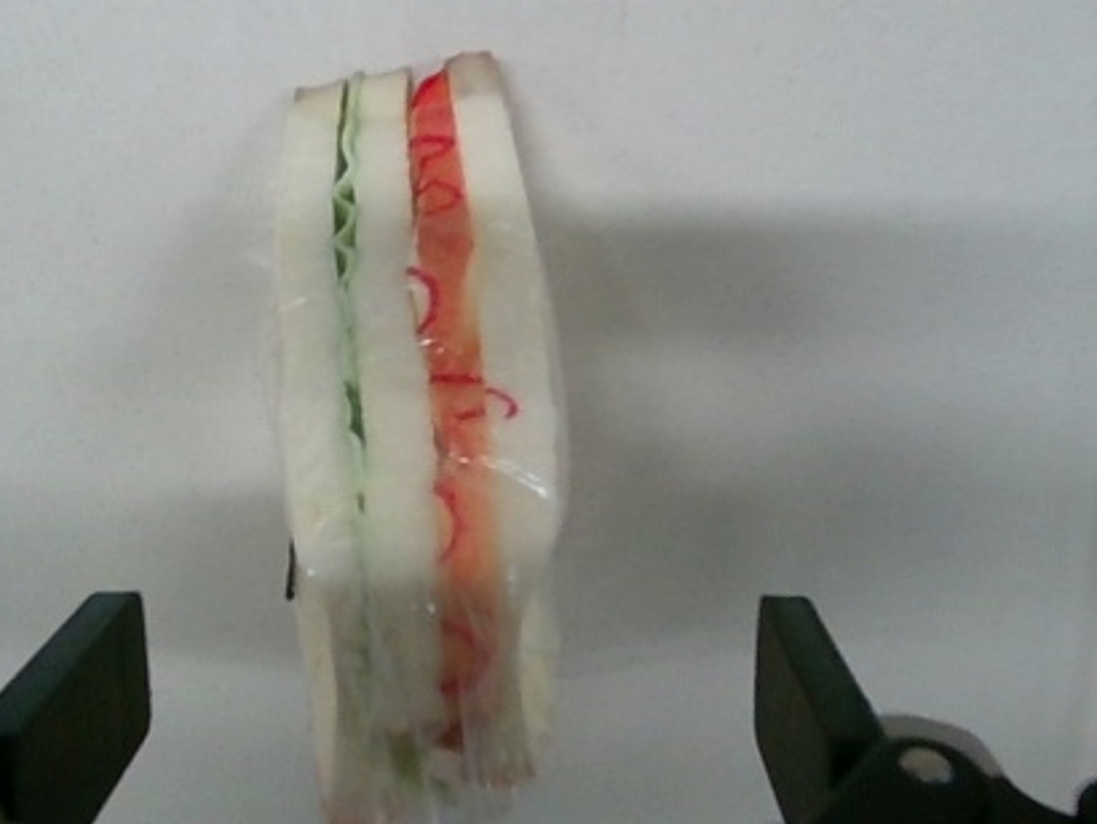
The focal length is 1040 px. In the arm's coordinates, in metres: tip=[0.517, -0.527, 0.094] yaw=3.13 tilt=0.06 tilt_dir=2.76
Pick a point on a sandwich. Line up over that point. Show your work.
Sandwich: at (418, 456)
Spot straight below the gripper: (460, 603)
Gap right in the image ≈ -0.007 m
Gap up in the image ≈ 0.019 m
Image right, in the arm's axes = (cos(yaw), sin(yaw)) = (cos(3.13), sin(3.13)) = (-1.000, 0.012)
Image up, in the arm's axes = (-sin(yaw), cos(yaw)) = (-0.012, -1.000)
Move = gap right · image right + gap up · image up = -0.007 · (-1.000, 0.012) + 0.019 · (-0.012, -1.000) = (0.007, -0.019) m
New position = tip + move = (0.517, -0.527) + (0.007, -0.019) = (0.524, -0.546) m
Length of the move = √(0.007² + (-0.019)²) = 0.02025 m
Already lined up (within 0.02 m)? 0.02025 ≥ 0.02, so no
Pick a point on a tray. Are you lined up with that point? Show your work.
Tray: at (878, 295)
Spot straight below the gripper: (460, 603)
Gap right in the image ≈ 0.102 m
Gap up in the image ≈ 0.029 m
Image right, in the arm's axes = (cos(yaw), sin(yaw)) = (cos(3.13), sin(3.13)) = (-1.000, 0.012)
Image up, in the arm's axes = (-sin(yaw), cos(yaw)) = (-0.012, -1.000)
Move = gap right · image right + gap up · image up = 0.102 · (-1.000, 0.012) + 0.029 · (-0.012, -1.000) = (-0.102, -0.028) m
New position = tip + move = (0.517, -0.527) + (-0.102, -0.028) = (0.415, -0.555) m
Length of the move = √((-0.102)² + (-0.028)²) = 0.106 m
Lined up (within 0.02 m)? 0.106 ≥ 0.02, so no
